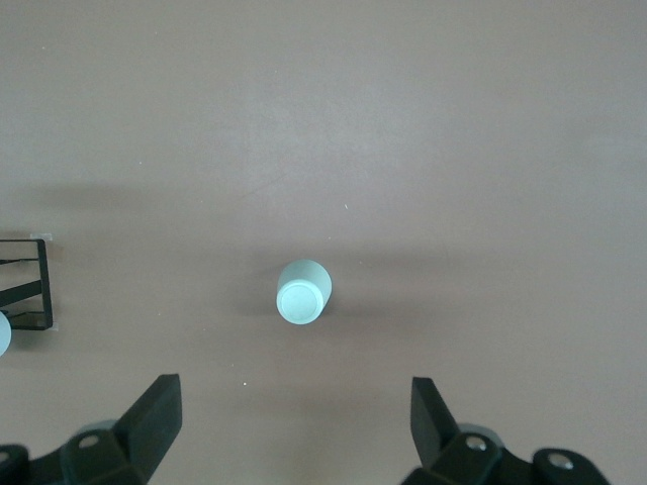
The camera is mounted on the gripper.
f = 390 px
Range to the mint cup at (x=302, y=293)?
468 millimetres
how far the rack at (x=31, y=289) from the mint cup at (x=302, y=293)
376 millimetres
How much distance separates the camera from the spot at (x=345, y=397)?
574 millimetres
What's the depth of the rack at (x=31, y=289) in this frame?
526 millimetres
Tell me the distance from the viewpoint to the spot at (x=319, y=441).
585 millimetres
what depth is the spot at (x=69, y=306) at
564 millimetres
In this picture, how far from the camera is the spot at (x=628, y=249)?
532 millimetres
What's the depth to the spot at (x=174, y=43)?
508 millimetres
